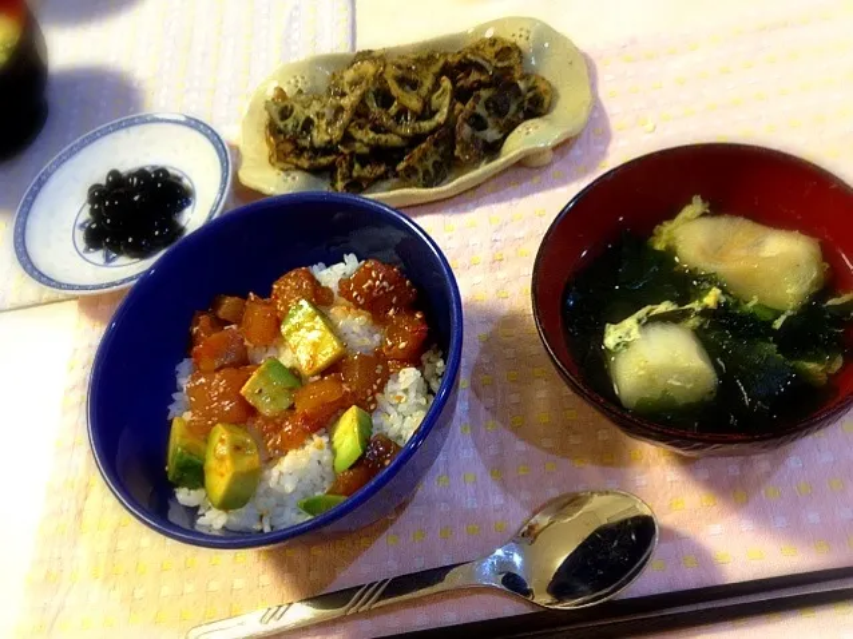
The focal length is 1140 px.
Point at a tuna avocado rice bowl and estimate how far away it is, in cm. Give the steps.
Position in the image: (298, 393)
Edges: (181, 503), (413, 286)
Size in pixels = sqrt((413 - 181)^2 + (503 - 286)^2) = 318 px
Real size ≈ 12.2 cm
Depth = focal length * real size / size in pixels = 1140 * 12.2 / 318 = 43.7 cm
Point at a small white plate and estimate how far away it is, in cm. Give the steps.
Position in the image: (90, 167)
Edges: (20, 261), (213, 130)
Size in pixels = sqrt((213 - 20)^2 + (261 - 130)^2) = 233 px
Real size ≈ 11.1 cm
Depth = focal length * real size / size in pixels = 1140 * 11.1 / 233 = 54.3 cm
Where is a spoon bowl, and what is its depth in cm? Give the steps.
Position in the image: (578, 550)
Edges: (484, 579), (655, 522)
Size in pixels = sqrt((655 - 484)^2 + (579 - 522)^2) = 180 px
Real size ≈ 6.4 cm
Depth = focal length * real size / size in pixels = 1140 * 6.4 / 180 = 40.5 cm
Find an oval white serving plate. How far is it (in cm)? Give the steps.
Position in the image: (514, 149)
Edges: (241, 149), (588, 82)
Size in pixels = sqrt((588 - 241)^2 + (149 - 82)^2) = 353 px
Real size ≈ 16.4 cm
Depth = focal length * real size / size in pixels = 1140 * 16.4 / 353 = 53.0 cm
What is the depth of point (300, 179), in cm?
52.5
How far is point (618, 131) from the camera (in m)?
0.52
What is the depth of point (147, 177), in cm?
54.0
